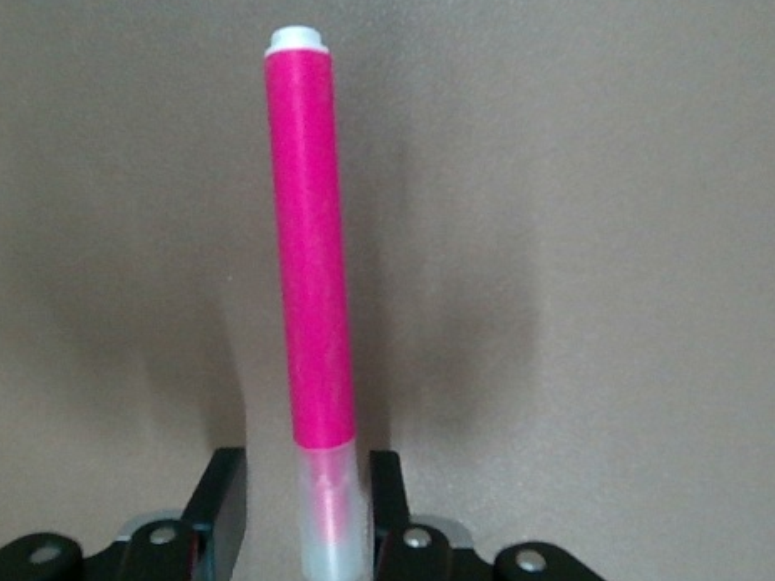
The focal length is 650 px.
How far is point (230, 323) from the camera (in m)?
0.161
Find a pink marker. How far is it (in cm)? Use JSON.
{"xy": [297, 57], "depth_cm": 13.7}
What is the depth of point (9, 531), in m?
0.168
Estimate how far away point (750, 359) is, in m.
0.157
